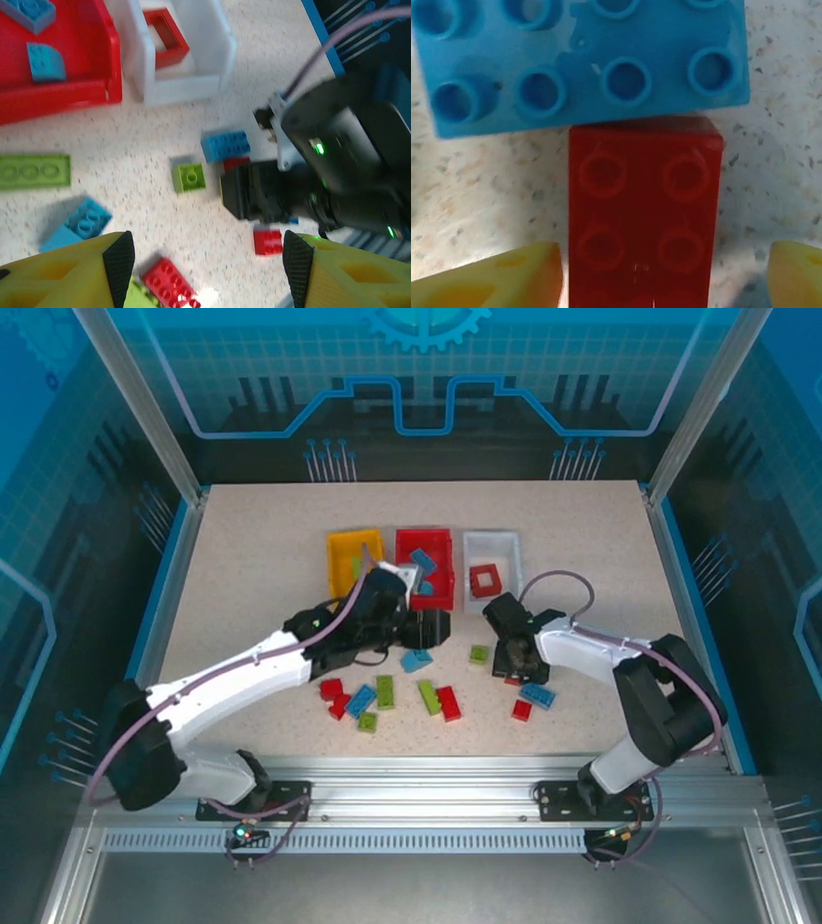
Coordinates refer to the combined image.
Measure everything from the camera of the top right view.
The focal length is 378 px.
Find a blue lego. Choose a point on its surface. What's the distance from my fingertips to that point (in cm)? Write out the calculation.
Where the fingertips would meet: pixel (664, 260), depth ≈ 9.3 cm
Blue lego: pixel (581, 35), depth ≈ 7.0 cm
Forward = object depth - fingertip depth = 7.0 - 9.3 = -2.3 cm
Right of the fingertips ≈ -1.6 cm
Down from the fingertips ≈ -5.0 cm
Total distance = sqrt(forward^2 + right^2 + down^2) = sqrt((-2.3)^2 + (-1.6)^2 + (-5.0)^2) = 5.7 cm
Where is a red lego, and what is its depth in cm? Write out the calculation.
Position in the image: (643, 222)
Opposite edges: (569, 232), (714, 232)
Size in the image = 714 - 569 = 145 px
Physical size ≈ 3.1 cm
Depth = focal length * physical size / size in the image = 378 * 3.1 / 145 = 8.1 cm
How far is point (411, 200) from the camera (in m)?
0.097
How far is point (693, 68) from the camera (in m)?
0.068
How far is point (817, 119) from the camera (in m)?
0.095
